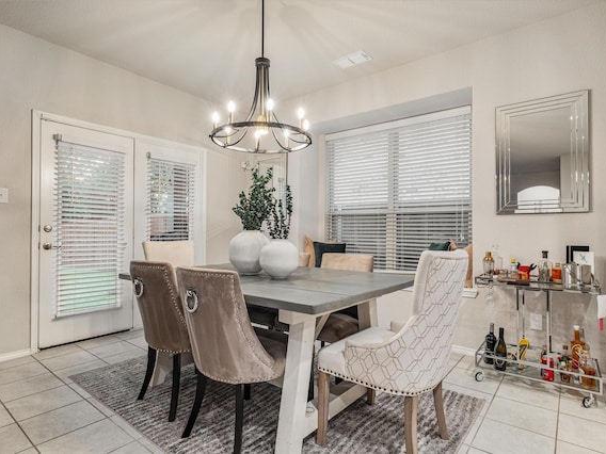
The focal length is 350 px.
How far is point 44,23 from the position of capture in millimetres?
2883

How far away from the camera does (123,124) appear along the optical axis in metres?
3.70

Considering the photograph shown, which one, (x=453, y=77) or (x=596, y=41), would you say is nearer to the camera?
(x=596, y=41)

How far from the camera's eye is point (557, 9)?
8.57 feet

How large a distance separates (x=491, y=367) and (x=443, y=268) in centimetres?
173

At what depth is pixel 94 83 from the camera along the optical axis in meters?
3.49

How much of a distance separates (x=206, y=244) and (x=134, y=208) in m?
1.00

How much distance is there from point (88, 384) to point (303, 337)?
1.81 meters

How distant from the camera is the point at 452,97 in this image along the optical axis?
3368mm

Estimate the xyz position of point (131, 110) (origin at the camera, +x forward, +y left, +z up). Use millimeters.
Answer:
(3776, 1839, 1255)

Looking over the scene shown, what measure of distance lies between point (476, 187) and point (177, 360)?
2727 mm

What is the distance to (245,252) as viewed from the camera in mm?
2325

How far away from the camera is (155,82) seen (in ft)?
13.0

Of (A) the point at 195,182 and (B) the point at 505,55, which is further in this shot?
(A) the point at 195,182

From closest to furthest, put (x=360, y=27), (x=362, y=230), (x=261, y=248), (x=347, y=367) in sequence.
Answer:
(x=347, y=367) < (x=261, y=248) < (x=360, y=27) < (x=362, y=230)

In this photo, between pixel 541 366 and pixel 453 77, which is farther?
pixel 453 77

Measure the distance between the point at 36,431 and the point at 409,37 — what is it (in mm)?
3789

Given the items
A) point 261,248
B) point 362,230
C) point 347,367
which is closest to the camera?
point 347,367

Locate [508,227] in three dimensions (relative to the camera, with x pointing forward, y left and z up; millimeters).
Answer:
(2907, -1713, -5)

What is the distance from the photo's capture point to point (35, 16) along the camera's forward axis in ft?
9.11

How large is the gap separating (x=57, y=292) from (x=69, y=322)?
33 centimetres

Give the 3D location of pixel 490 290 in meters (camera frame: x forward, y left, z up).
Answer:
(2.89, -1.55, -0.53)

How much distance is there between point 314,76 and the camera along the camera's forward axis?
3834mm
